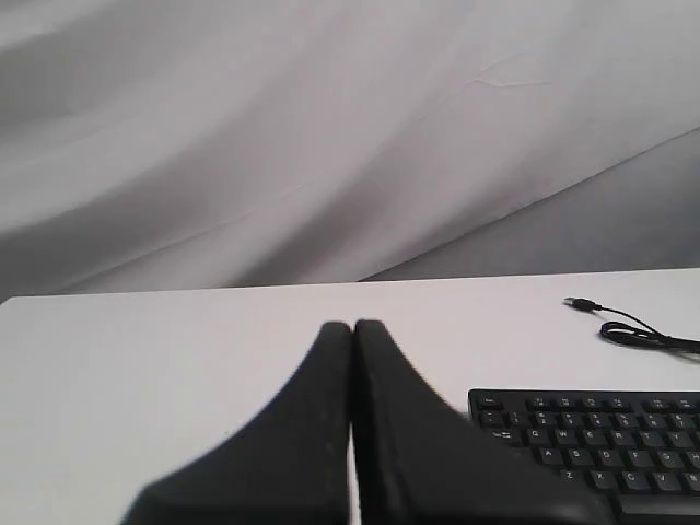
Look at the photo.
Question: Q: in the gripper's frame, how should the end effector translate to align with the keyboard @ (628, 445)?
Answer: 5.9 inches to the right / 5.4 inches down

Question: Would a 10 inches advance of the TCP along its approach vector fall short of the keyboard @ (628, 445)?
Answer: No

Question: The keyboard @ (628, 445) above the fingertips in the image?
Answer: No

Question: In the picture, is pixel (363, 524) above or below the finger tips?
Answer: Below

